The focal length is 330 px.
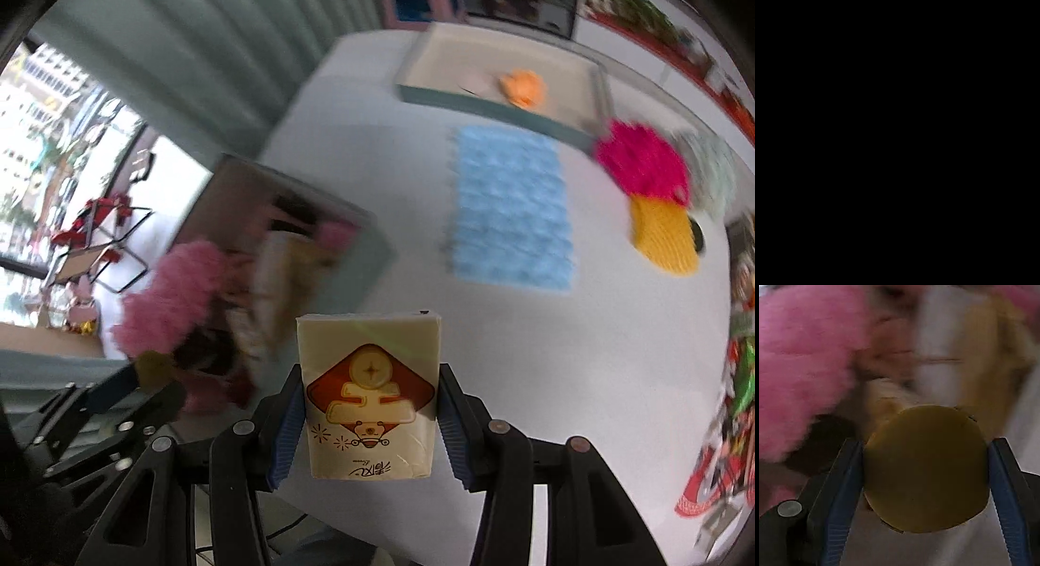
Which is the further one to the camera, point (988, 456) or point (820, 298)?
point (820, 298)

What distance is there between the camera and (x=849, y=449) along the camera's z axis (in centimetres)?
11.0

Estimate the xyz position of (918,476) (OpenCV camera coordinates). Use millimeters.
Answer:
(6, 18, 114)

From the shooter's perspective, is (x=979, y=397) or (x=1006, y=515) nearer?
(x=1006, y=515)

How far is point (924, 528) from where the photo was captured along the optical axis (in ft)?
0.385

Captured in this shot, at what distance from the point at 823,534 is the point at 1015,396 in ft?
0.681

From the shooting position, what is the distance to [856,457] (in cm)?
11.1

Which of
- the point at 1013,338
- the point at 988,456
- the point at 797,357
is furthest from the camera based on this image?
the point at 1013,338

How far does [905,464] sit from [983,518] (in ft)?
0.648

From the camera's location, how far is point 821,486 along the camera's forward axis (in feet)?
0.310

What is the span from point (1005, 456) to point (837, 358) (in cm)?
13.6

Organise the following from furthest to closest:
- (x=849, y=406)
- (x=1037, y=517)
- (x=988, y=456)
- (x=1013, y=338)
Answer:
1. (x=849, y=406)
2. (x=1013, y=338)
3. (x=988, y=456)
4. (x=1037, y=517)

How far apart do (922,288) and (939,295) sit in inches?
0.64

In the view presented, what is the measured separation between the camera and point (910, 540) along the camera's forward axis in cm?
28.1

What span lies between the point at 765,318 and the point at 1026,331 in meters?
0.192

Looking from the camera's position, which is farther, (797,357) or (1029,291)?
(1029,291)

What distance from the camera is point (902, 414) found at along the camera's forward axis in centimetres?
11.5

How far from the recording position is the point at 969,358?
0.231 m

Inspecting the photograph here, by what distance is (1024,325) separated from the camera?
9.06 inches

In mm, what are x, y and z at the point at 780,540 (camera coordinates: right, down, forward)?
(-29, 29, 72)

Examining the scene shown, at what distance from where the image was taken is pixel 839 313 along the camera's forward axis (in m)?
0.201

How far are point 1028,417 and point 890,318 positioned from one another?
13.3 centimetres

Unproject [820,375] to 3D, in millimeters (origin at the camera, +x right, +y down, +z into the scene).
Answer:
(-49, -29, 197)
